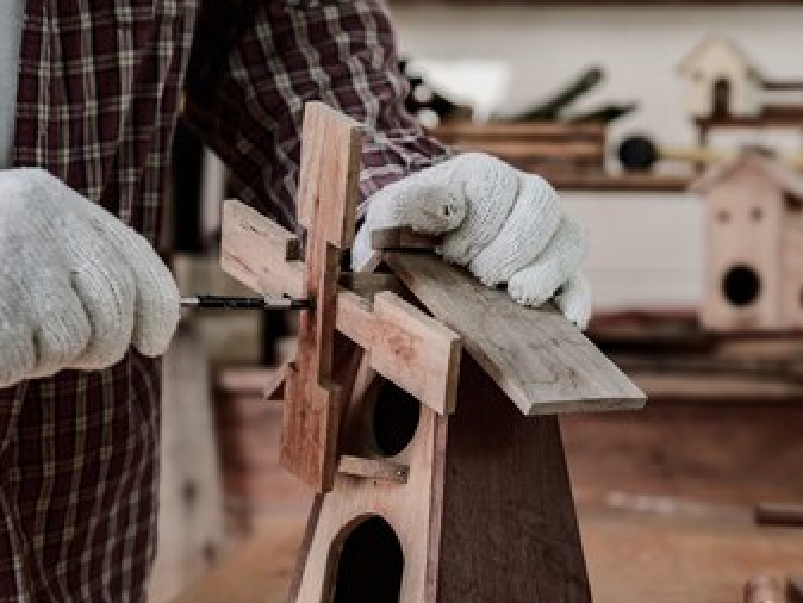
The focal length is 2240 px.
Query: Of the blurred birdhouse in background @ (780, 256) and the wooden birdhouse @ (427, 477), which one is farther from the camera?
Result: The blurred birdhouse in background.
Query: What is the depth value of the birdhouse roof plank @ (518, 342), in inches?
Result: 43.6 inches.
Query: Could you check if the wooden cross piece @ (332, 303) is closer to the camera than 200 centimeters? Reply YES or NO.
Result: YES.
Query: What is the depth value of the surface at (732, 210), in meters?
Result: 2.327 meters.
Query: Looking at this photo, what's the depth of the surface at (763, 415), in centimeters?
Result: 221.9 centimeters.
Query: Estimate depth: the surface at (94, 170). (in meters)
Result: 1.254 meters.
